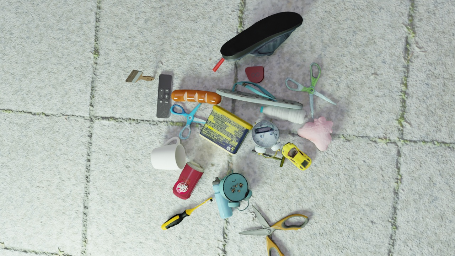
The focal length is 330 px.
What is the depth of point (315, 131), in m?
0.951
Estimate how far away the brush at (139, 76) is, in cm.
102.8
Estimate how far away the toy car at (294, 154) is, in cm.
98.6
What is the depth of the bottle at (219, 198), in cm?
103.5
